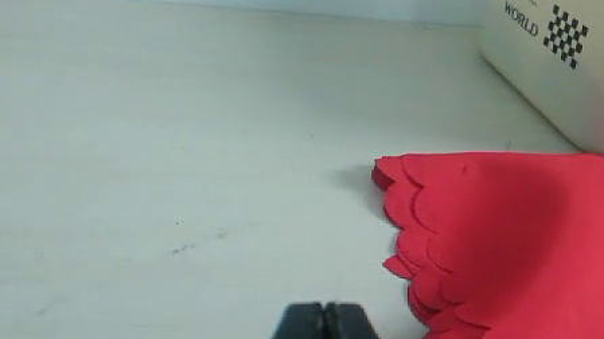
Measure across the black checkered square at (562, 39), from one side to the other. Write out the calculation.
Real size ≈ 3.3 cm
Edges: (553, 53), (577, 19)
Size in the image = √((577 − 553)² + (53 − 19)²) = 42 px
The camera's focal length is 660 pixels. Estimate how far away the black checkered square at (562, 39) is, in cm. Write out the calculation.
Depth = focal length × real size ÷ size in the image = 660 × 3.3 ÷ 42 = 51.9 cm
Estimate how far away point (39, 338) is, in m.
0.320
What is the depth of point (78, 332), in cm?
32.5
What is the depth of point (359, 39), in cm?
63.7
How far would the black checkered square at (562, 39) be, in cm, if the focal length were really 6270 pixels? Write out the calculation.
Depth = focal length × real size ÷ size in the image = 6270 × 3.3 ÷ 42 = 492.6 cm
